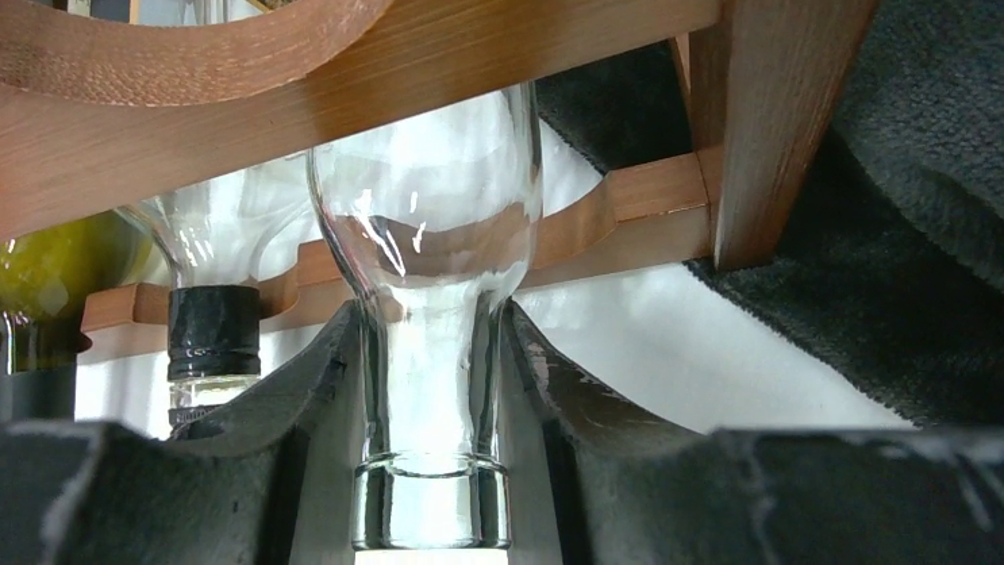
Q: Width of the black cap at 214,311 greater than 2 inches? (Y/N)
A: N.
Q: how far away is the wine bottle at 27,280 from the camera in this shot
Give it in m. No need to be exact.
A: 0.22 metres.
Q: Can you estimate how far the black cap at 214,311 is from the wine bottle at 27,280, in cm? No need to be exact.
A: 9 centimetres.
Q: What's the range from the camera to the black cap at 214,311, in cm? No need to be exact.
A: 19 centimetres.
